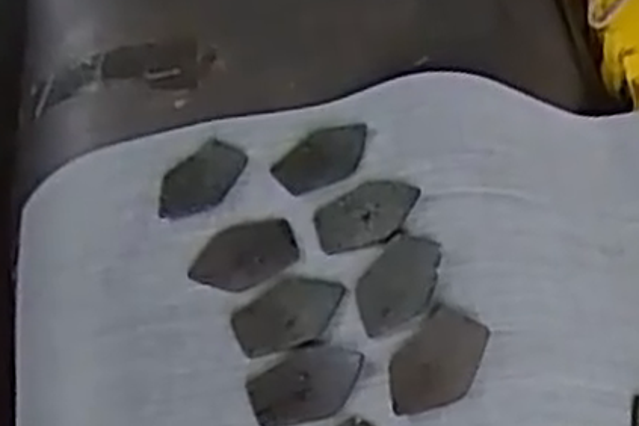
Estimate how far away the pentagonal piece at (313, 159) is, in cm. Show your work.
Edge pixels: (271, 174), (367, 137)
Actual size ≈ 5.4 cm
Size in the image = √((367 − 271)² + (174 − 137)²) = 103 px
Focal length ≈ 1080 px
Depth = focal length × actual size / size in the image = 1080 × 5.4 / 103 = 56.6 cm
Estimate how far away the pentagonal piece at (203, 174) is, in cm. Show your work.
Edge pixels: (158, 214), (243, 151)
Actual size ≈ 5.6 cm
Size in the image = √((243 − 158)² + (214 − 151)²) = 106 px
Depth = focal length × actual size / size in the image = 1080 × 5.6 / 106 = 57.1 cm
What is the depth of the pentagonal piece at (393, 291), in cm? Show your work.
Edge pixels: (436, 242), (365, 329)
Actual size ≈ 5.3 cm
Size in the image = √((436 − 365)² + (329 − 242)²) = 112 px
Depth = focal length × actual size / size in the image = 1080 × 5.3 / 112 = 51.1 cm
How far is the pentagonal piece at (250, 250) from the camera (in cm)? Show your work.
Edge pixels: (190, 277), (294, 233)
Actual size ≈ 5.7 cm
Size in the image = √((294 − 190)² + (277 − 233)²) = 113 px
Depth = focal length × actual size / size in the image = 1080 × 5.7 / 113 = 54.5 cm
